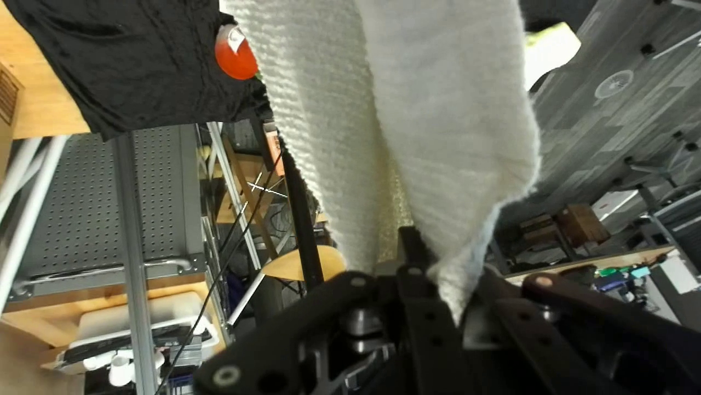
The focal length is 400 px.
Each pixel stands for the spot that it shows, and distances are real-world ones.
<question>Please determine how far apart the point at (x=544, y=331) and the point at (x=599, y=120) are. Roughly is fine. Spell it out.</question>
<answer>one hundred ten inches</answer>
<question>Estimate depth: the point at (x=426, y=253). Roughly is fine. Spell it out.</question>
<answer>six inches</answer>
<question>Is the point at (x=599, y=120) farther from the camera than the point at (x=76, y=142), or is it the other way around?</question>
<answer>the point at (x=599, y=120)</answer>
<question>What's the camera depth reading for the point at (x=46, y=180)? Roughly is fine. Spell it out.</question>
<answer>forty-five inches</answer>
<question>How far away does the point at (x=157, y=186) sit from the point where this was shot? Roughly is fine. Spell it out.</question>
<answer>fifty-three inches</answer>
